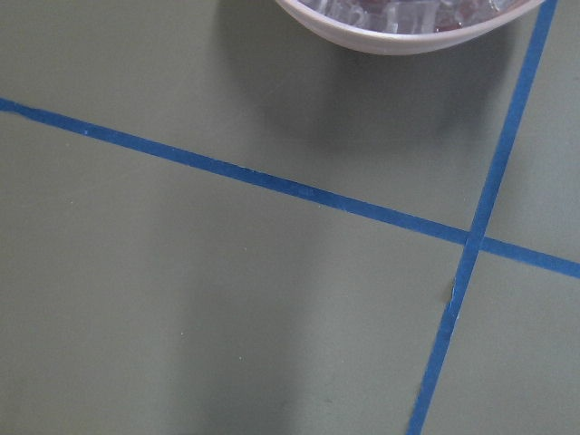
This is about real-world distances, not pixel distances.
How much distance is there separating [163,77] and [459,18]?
20.4 centimetres

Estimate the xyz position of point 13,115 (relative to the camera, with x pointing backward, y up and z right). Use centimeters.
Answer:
(-31.9, 7.7, -21.2)

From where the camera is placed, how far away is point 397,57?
0.974 ft

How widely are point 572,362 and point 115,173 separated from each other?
36.1 centimetres

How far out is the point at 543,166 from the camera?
0.961ft

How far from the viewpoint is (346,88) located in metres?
0.30

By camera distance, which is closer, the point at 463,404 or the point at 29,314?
the point at 463,404

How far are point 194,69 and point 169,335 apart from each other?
0.657 feet

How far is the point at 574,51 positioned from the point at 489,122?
0.07m

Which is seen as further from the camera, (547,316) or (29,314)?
(29,314)

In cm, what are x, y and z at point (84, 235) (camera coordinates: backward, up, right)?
(-31.9, -1.5, -15.7)

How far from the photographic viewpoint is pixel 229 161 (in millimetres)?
309

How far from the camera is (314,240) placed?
12.08 inches

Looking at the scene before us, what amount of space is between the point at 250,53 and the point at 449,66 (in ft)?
0.47

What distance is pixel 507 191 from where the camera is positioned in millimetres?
295

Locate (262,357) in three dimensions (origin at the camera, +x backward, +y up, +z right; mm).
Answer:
(-313, -106, -21)

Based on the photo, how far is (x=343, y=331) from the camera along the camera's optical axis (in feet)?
1.01

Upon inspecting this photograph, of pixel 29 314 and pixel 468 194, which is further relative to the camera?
pixel 29 314

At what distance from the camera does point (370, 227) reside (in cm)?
30.3

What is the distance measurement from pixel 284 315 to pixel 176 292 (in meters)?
0.08

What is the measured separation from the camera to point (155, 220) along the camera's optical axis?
0.31 metres
